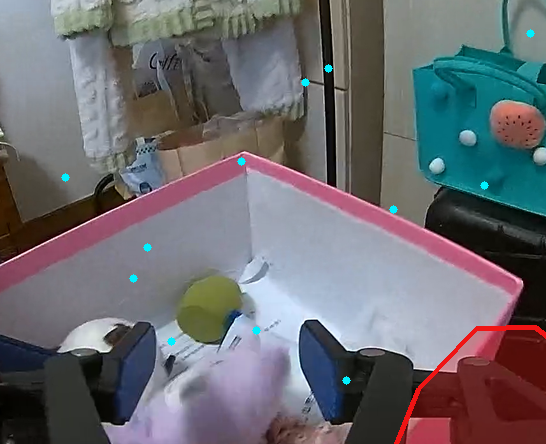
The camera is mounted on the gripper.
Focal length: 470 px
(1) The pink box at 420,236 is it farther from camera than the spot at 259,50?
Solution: no
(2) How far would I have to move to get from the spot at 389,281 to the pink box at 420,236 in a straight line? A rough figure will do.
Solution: 4cm
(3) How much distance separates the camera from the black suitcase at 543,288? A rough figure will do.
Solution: 65cm
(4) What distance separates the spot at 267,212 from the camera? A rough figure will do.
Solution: 33cm
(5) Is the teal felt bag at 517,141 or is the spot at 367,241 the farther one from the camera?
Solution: the teal felt bag at 517,141
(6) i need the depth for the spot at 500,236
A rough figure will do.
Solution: 67cm
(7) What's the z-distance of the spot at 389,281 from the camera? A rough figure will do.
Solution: 27cm
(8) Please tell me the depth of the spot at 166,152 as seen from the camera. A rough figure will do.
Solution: 112cm
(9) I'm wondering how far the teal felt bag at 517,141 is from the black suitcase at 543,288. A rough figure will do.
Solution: 23cm
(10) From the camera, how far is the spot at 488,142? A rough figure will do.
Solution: 65cm
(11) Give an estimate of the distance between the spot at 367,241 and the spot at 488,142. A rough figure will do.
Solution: 49cm
